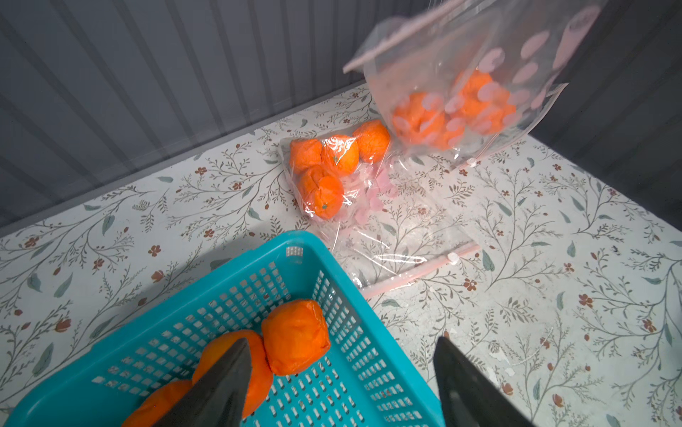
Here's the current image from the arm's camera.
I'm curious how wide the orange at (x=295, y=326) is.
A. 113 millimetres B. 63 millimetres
B

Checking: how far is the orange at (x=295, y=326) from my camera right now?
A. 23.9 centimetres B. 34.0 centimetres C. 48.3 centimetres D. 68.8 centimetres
A

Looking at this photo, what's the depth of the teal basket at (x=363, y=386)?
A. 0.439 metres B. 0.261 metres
B

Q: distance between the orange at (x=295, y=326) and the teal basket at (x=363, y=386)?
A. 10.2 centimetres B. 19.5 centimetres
A

